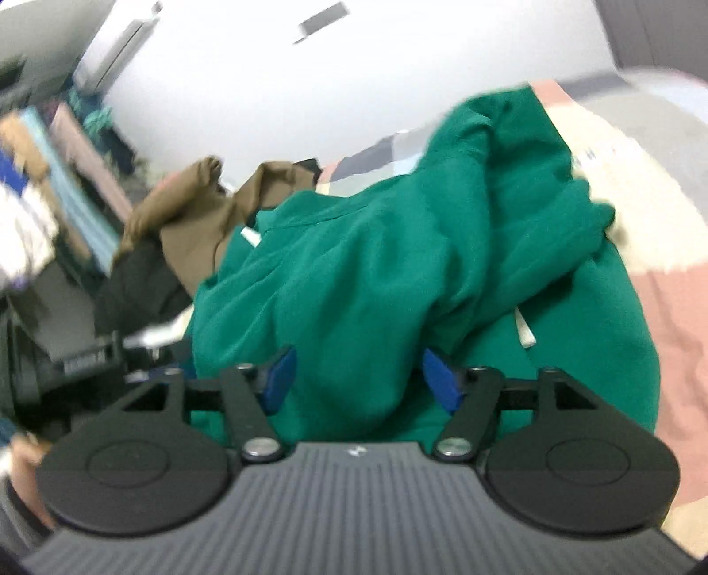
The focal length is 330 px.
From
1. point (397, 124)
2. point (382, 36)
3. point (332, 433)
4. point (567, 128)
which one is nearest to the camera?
point (332, 433)

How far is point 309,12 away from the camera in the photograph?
1.268m

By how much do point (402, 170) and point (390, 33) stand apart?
122.4cm

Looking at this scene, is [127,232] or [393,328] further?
[127,232]

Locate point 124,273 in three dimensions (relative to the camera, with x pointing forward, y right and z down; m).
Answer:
(0.623, -0.537, -0.008)

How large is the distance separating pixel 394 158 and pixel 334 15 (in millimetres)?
1238

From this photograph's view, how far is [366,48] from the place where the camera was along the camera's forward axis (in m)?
1.375

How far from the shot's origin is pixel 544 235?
20.9 centimetres

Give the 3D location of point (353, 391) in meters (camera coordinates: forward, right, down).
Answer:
(0.179, -0.002, 0.065)

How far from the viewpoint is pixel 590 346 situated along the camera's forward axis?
160 millimetres

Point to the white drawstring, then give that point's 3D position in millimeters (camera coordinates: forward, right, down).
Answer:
[526, 332], at (200, 114, 38)

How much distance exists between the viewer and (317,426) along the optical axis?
178 millimetres

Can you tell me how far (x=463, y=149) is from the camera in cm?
29.2

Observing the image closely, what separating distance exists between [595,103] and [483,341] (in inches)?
21.90

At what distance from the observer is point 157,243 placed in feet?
2.199

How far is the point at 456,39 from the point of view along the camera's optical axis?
1.263 m

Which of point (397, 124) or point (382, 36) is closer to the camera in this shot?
point (382, 36)

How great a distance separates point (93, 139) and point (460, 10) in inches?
83.06
